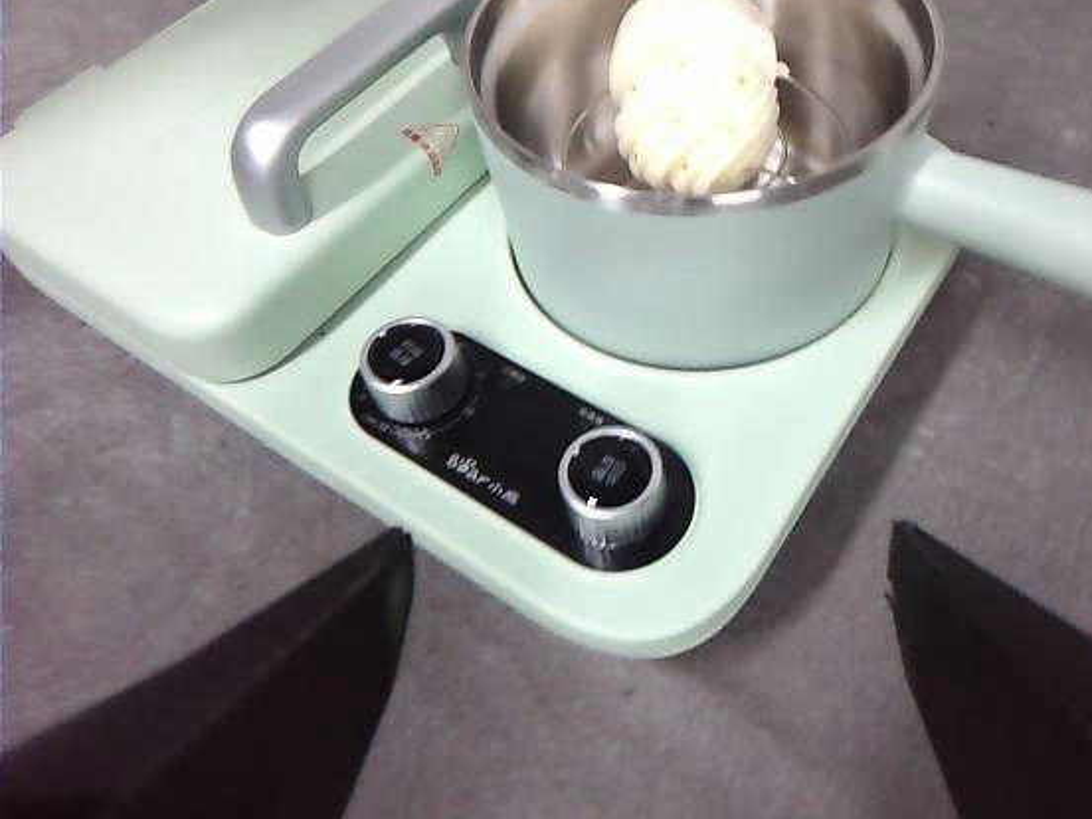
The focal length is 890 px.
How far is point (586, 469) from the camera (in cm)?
27.8
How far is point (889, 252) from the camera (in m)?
0.34
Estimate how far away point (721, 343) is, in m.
0.31
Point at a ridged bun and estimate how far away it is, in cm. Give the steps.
Location: (693, 90)
Endpoints: (611, 76), (779, 102)
Apparent size = sqrt((779 - 611)^2 + (102 - 76)^2) = 170 px
Real size ≈ 6.2 cm
Distance from the camera = focal length * real size / apparent size = 890 * 6.2 / 170 = 32.5 cm
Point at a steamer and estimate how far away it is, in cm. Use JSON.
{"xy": [693, 285], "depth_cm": 28.4}
